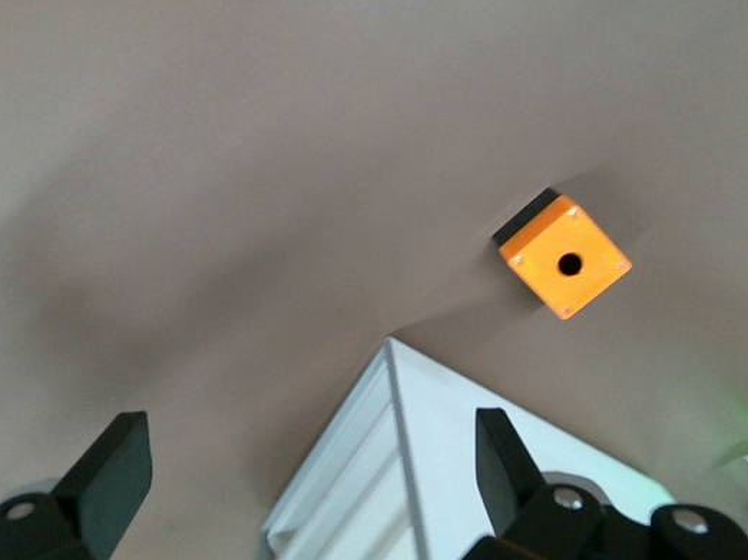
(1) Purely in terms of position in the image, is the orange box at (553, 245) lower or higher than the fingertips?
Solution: higher
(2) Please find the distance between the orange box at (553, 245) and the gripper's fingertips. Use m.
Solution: 0.344 metres
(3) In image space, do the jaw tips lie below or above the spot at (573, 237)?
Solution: below
